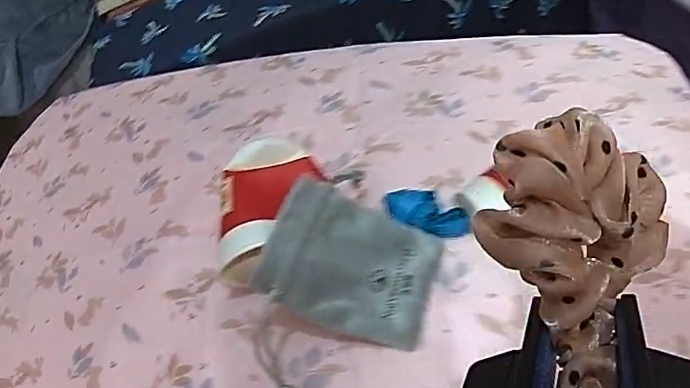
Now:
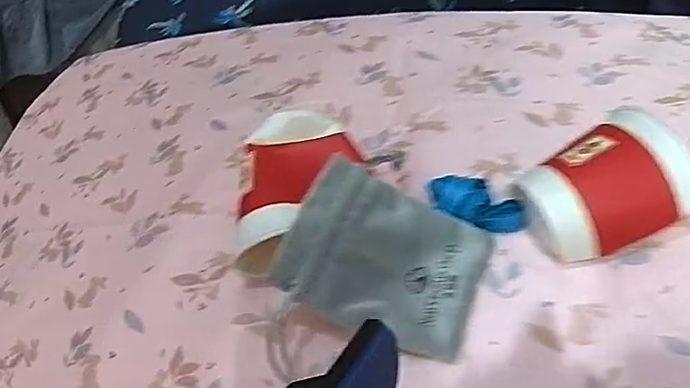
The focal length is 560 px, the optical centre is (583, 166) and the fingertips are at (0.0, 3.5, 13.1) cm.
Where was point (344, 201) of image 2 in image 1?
[312, 215]
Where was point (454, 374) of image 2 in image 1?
[413, 359]
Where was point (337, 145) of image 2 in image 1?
[304, 168]
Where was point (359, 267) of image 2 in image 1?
[328, 272]
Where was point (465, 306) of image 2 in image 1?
[421, 301]
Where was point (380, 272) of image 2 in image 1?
[346, 275]
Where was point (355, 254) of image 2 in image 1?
[324, 261]
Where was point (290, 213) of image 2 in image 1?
[266, 229]
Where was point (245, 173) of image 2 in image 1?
[223, 196]
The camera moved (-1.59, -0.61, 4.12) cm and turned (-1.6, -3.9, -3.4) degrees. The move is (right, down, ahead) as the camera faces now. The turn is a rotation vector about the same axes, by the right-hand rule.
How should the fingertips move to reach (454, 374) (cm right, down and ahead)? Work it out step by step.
Match in image 1: (413, 359)
Lens distortion: noticeable, but triangulation still works here
Without the rotation = (413, 359) rotated by (1.6, 3.9, 3.4) degrees = (445, 329)
Disparity in y = 329 - 374 = -45 px
Pixels from centre = 329 - 166 = 163 px
Depth = (focal length · move down - pixels from centre · move ahead) / disparity = (560 · (-0.61) - 163 · 4.12) / (-45) = (-341.6 - 671.56) / (-45) = -1013.16 / (-45) = 22.5 cm
Right of the camera ≈ -5.5 cm
Down from the camera ≈ 8.9 cm
Offset = (right, down, depth) - fingertips = (-5.5, 8.9, 22.5) - (0.0, 3.5, 13.1) = (-5.5, 5.4, 9.4) cm
Between the fingers? no
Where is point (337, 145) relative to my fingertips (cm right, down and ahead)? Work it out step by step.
Match in image 1: (304, 168)
Lens distortion: too large to triangulate
Depth ≈ 28.0 cm
Right of the camera ≈ -13.2 cm
Down from the camera ≈ -1.1 cm
Offset = (right, down, depth) - fingertips = (-13.2, -1.1, 28.0) - (0.0, 3.5, 13.1) = (-13.2, -4.6, 14.9) cm
Between the fingers? no
